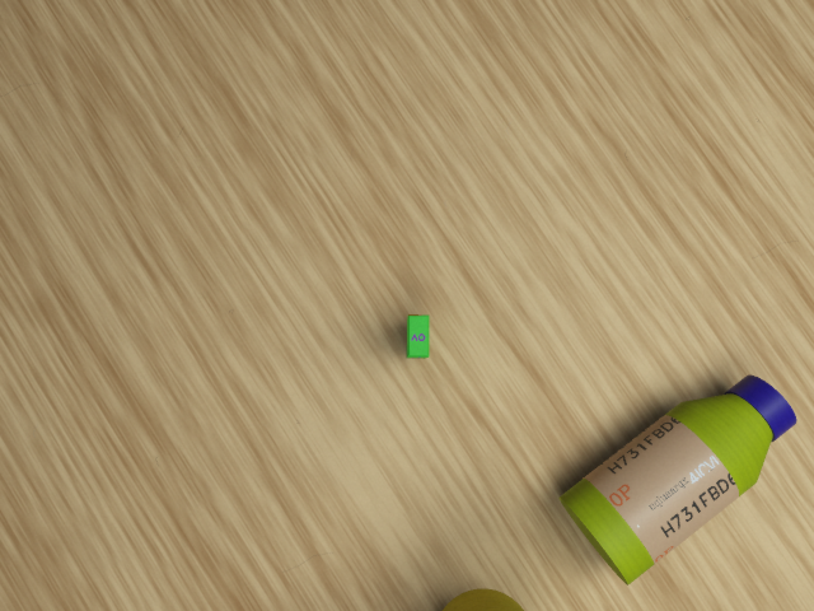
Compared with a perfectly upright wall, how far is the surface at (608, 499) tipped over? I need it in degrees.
48 degrees

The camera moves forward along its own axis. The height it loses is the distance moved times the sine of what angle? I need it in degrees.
85 degrees

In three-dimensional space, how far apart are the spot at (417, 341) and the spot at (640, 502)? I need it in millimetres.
120 mm

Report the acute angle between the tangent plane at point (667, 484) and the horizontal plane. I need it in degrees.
18 degrees

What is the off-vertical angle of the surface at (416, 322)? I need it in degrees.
88 degrees

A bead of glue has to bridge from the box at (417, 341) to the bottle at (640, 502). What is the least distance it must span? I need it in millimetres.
91 mm

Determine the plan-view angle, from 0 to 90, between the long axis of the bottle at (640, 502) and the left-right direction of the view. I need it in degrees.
37 degrees

